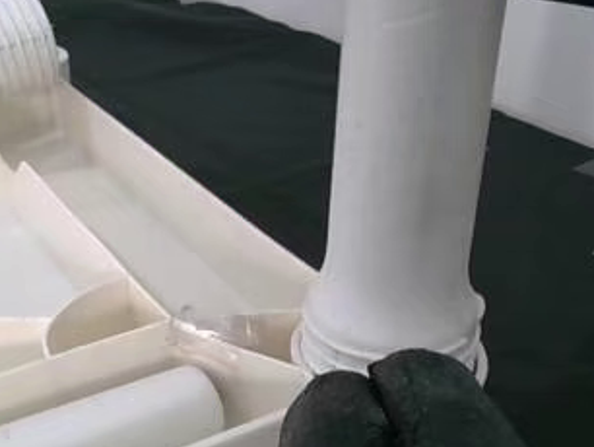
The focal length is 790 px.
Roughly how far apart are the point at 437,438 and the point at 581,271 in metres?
0.330

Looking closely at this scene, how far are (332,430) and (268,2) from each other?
0.727 metres

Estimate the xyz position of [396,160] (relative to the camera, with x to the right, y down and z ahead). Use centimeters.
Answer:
(2.5, -1.5, 20.1)

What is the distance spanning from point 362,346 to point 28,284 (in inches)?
7.25

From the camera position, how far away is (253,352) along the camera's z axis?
0.800ft

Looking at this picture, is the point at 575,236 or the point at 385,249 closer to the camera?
the point at 385,249

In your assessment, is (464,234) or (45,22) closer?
(464,234)

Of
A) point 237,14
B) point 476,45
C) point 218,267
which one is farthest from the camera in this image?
point 237,14

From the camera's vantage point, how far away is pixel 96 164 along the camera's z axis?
1.476 ft

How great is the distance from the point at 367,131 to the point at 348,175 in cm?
1.5

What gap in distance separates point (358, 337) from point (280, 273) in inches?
3.63

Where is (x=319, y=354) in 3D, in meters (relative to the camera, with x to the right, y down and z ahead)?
(0.007, 0.039, 0.226)

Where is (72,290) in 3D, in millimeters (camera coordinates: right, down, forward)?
(-96, 30, 339)

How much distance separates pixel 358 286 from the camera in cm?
21.8

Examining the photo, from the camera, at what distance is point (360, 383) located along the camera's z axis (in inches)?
3.50

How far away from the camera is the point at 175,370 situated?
24.3 cm

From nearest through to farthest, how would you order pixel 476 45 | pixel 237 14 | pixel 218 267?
pixel 476 45 → pixel 218 267 → pixel 237 14

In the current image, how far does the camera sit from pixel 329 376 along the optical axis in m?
0.092

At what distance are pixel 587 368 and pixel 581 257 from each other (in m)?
0.093

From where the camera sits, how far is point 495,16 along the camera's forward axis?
192mm

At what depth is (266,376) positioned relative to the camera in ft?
0.774

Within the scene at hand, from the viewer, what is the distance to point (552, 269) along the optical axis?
0.377m

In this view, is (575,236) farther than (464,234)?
Yes
